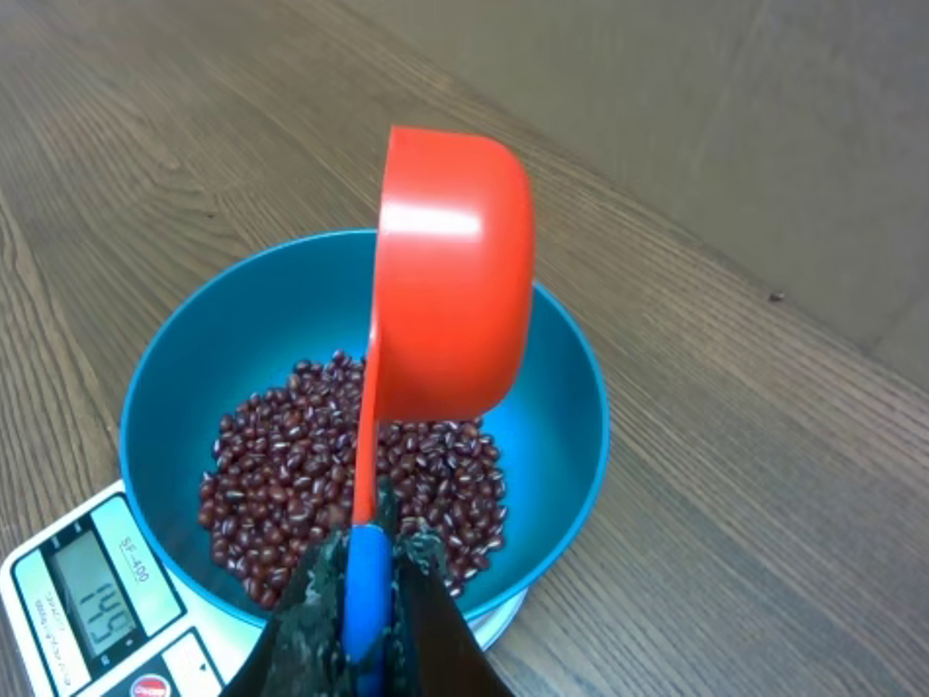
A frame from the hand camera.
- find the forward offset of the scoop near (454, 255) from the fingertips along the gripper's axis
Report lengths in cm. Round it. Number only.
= 3
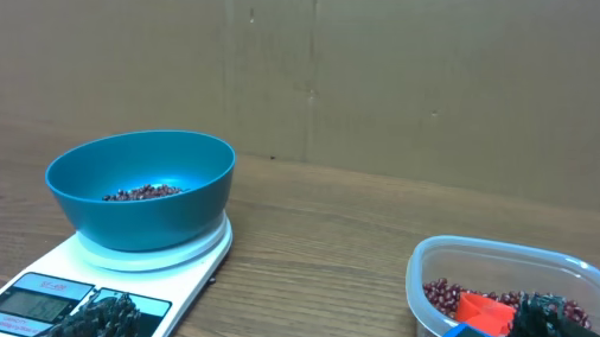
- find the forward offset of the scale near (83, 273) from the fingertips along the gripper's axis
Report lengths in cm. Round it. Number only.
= 20
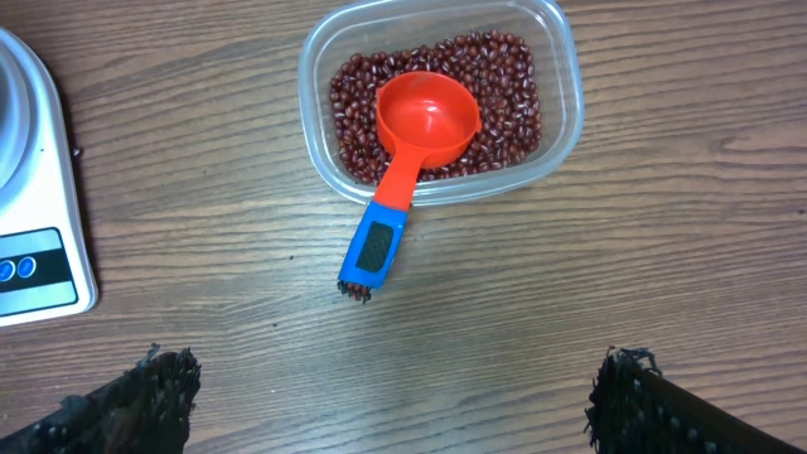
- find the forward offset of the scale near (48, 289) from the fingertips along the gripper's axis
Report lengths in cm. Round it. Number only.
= 17
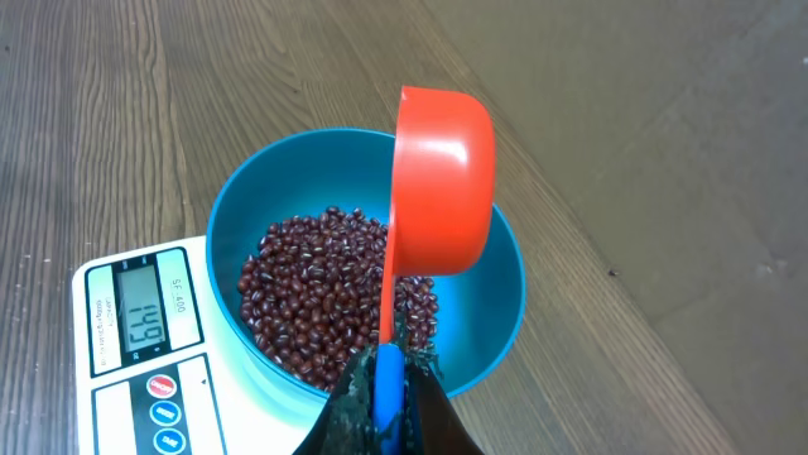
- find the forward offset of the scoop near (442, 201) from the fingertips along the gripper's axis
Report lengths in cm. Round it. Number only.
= 3
